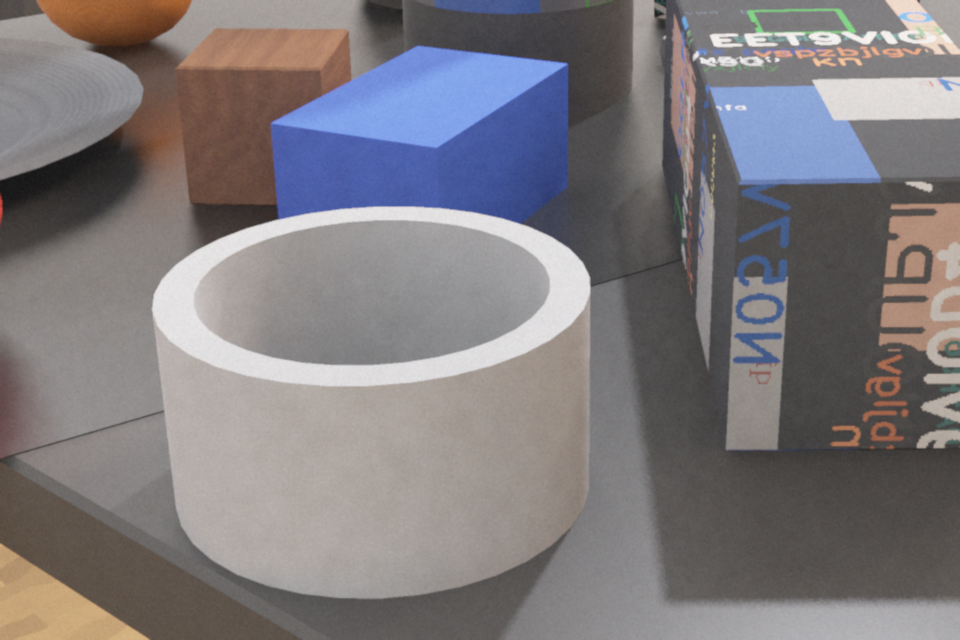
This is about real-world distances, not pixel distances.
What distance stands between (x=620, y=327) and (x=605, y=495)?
0.284 ft

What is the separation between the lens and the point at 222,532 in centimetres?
33.6

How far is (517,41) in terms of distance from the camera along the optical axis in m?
0.586

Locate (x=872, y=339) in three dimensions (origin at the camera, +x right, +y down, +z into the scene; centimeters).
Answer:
(8.7, 0.4, 36.4)

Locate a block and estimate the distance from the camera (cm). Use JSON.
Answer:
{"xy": [430, 138], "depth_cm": 45.6}

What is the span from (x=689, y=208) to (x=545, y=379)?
14.4 centimetres

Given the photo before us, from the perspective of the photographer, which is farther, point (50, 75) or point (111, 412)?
point (50, 75)

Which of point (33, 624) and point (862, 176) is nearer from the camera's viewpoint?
point (862, 176)

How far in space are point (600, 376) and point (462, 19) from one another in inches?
8.47

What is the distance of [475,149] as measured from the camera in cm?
47.1

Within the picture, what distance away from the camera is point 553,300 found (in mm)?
341

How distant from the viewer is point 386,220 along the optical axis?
385 mm

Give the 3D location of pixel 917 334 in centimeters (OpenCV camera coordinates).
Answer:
(9.7, 0.3, 36.4)

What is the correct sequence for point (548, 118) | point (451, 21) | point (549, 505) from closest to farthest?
point (549, 505) → point (548, 118) → point (451, 21)

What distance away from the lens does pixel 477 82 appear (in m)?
0.503

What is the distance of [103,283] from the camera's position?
47.4 cm

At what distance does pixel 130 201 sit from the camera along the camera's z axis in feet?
1.753

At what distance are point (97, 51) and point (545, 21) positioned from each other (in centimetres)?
21.8
